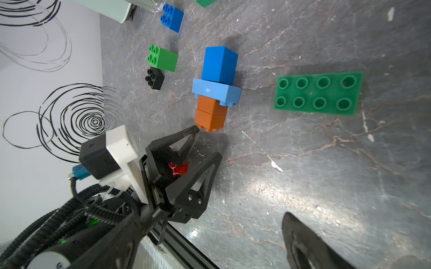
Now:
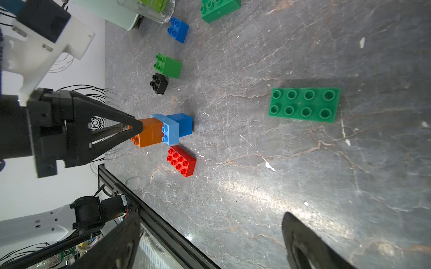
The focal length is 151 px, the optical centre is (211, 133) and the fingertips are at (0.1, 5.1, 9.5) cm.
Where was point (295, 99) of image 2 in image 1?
[306, 88]
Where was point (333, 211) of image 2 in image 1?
[352, 218]
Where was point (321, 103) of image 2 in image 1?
[339, 91]
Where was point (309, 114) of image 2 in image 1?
[323, 106]
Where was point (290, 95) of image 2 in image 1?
[300, 83]
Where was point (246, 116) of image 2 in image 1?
[248, 110]
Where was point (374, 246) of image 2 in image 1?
[403, 260]
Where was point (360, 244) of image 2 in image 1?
[386, 257]
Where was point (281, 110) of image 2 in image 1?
[289, 102]
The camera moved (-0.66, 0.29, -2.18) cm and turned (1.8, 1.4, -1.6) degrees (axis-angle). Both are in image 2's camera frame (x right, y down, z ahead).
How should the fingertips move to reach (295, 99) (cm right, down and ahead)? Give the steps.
Match in image 1: (306, 88)
Lens distortion: small
With the camera's turn undone = (306, 88) rotated by (-1.8, -1.4, 1.6) degrees = (301, 96)
Disparity in x = 301 − 295 = 6 px, too small to triangulate
Estimated depth ≈ 16.5 cm
Right of the camera ≈ 9.2 cm
Down from the camera ≈ -3.5 cm
From the fingertips = (right, down, depth) − fingertips = (9.2, -3.5, 16.5) − (0.1, 5.1, 9.5) = (9.1, -8.6, 7.0) cm
Between the fingers? no
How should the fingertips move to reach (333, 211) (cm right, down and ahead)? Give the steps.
Match in image 1: (352, 218)
Lens distortion: small
With the camera's turn undone = (352, 218) rotated by (-1.8, -1.4, 1.6) degrees = (345, 226)
Disparity in y = 226 − 211 = 15 px
Pixels from centre = 226 − 133 = 93 px
Depth = (focal length × move down − pixels from centre × move ahead) / disparity = (151 × 0.29 − 93 × (-2.18)) / 15 = (43.79 − (-202.74)) / 15 = 246.53 / 15 = 16.4 cm
Right of the camera ≈ 13.3 cm
Down from the camera ≈ 7.9 cm
From the fingertips = (right, down, depth) − fingertips = (13.3, 7.9, 16.4) − (0.1, 5.1, 9.5) = (13.2, 2.8, 6.9) cm
Between the fingers? no
